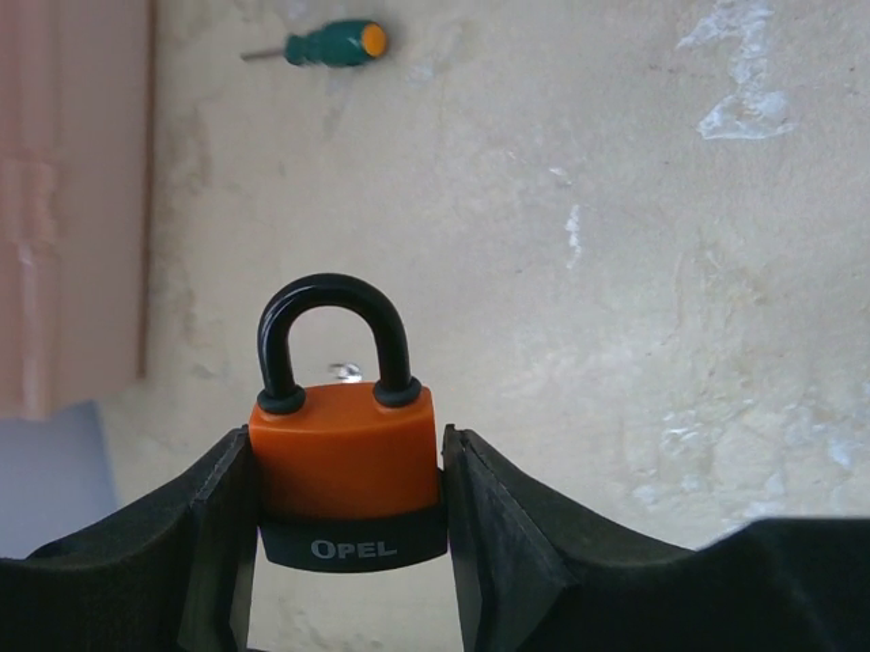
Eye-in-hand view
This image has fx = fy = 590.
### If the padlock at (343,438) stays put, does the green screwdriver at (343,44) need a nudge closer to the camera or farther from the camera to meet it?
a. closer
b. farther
a

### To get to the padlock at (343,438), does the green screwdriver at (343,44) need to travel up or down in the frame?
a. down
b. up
a

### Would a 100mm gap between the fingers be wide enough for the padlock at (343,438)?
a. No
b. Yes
b

